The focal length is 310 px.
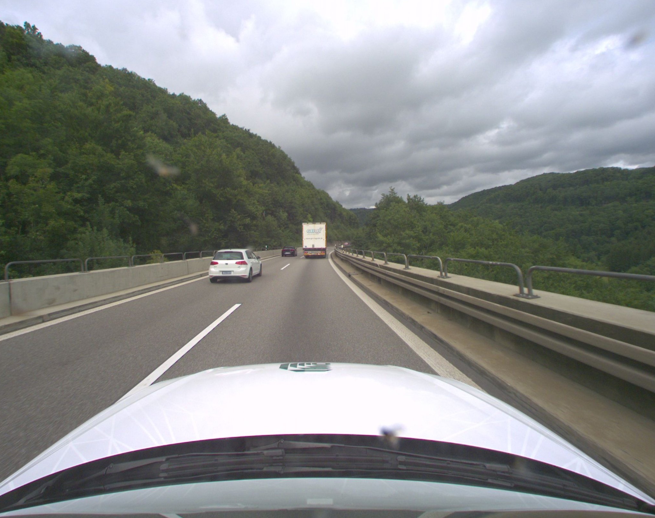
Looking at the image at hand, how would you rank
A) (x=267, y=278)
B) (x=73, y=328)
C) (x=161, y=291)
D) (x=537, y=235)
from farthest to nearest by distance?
1. (x=537, y=235)
2. (x=267, y=278)
3. (x=161, y=291)
4. (x=73, y=328)

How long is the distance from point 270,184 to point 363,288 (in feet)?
229

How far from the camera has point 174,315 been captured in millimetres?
6621

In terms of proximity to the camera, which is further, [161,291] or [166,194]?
[166,194]

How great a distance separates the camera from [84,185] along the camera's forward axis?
2330 centimetres

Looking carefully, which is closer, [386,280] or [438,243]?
[386,280]

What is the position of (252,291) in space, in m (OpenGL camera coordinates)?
(-2.55, -1.08, -10.33)

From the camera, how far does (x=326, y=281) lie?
43.4 feet

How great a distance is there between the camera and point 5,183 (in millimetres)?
21279

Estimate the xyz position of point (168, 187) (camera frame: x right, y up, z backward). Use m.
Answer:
(-19.08, 8.38, -35.27)

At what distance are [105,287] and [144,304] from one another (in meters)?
2.22

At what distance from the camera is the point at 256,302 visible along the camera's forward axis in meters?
8.44

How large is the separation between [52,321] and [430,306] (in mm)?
7938

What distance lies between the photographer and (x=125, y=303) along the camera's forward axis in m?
8.05

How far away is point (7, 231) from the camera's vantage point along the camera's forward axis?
1811cm

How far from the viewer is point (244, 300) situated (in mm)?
8609

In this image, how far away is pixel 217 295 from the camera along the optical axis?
30.8 feet

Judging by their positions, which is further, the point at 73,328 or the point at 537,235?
the point at 537,235

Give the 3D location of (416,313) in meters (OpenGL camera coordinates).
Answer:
(1.74, -1.08, -6.51)

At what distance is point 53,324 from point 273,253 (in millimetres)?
37090

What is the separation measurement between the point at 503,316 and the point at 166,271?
12761 millimetres

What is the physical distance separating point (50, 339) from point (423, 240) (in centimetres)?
6099

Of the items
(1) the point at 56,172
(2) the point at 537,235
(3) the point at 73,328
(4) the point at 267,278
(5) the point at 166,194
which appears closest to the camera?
(3) the point at 73,328
